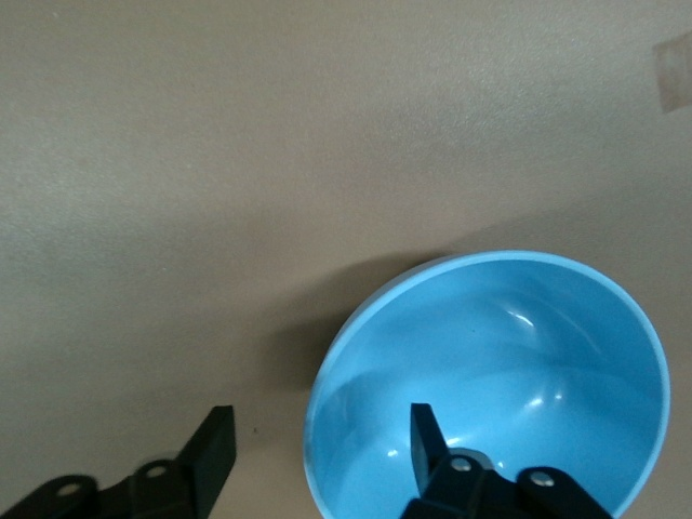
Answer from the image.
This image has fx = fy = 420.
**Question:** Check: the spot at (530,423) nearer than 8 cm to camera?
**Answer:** no

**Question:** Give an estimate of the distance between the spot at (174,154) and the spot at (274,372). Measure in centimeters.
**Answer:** 10.4

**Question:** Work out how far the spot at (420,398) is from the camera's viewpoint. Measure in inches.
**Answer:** 7.5

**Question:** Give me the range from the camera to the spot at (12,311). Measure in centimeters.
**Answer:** 17.6

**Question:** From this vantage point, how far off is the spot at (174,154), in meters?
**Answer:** 0.169

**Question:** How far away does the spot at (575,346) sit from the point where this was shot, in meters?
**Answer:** 0.175

